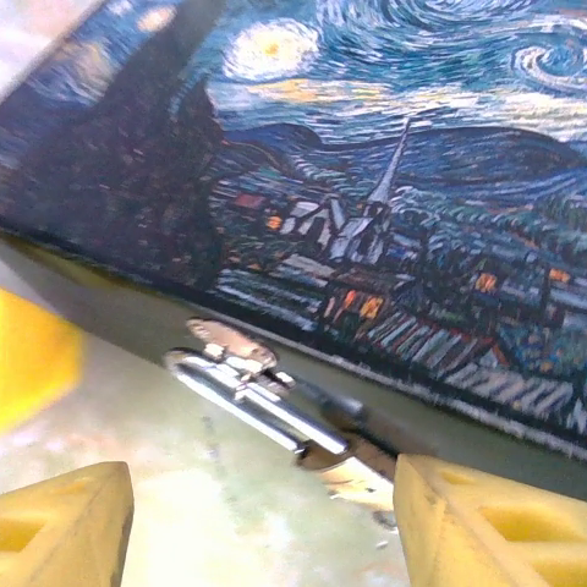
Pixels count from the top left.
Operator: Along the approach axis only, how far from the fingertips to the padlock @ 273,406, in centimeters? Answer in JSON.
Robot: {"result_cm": 3.4}
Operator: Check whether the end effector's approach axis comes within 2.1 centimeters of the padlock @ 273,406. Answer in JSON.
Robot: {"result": true}
